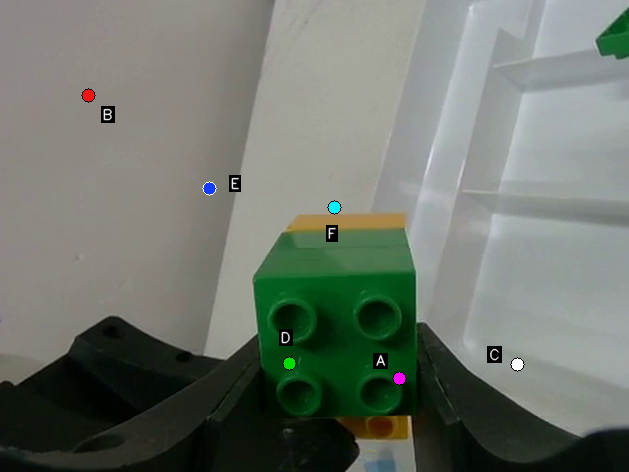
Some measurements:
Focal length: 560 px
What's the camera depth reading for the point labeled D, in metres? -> 0.112
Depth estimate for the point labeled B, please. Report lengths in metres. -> 0.754
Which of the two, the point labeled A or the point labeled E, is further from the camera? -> point labeled E
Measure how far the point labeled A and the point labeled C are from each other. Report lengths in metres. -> 0.228
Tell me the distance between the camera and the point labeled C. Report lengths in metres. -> 0.309
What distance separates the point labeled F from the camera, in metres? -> 0.536
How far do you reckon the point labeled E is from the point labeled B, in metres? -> 0.195
